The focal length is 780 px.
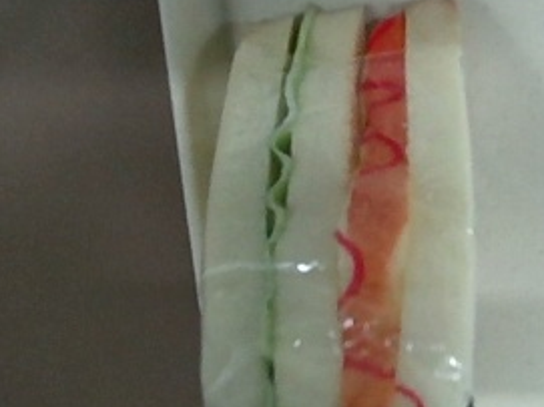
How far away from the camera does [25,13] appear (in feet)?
0.634

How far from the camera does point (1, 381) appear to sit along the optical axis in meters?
0.238

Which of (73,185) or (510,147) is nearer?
(510,147)

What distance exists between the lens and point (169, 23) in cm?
17.4

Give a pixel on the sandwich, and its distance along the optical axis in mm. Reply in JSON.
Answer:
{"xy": [342, 271], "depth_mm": 132}

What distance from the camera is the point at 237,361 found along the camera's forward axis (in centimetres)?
13.1

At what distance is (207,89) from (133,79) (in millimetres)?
20

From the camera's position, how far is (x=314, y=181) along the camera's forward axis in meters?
0.141

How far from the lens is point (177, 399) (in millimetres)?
228

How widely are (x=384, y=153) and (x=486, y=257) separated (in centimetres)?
6.1

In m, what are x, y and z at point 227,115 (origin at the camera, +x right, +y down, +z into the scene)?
(-0.008, -0.017, 0.152)

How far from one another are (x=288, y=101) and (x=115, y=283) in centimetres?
9.0

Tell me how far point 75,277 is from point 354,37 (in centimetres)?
10.5

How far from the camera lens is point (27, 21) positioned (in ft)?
0.636

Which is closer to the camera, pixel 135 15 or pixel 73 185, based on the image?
pixel 135 15

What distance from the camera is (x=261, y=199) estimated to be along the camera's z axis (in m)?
0.142

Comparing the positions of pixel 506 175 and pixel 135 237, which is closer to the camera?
pixel 506 175

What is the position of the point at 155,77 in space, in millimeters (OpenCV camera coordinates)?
(-27, -30, 192)
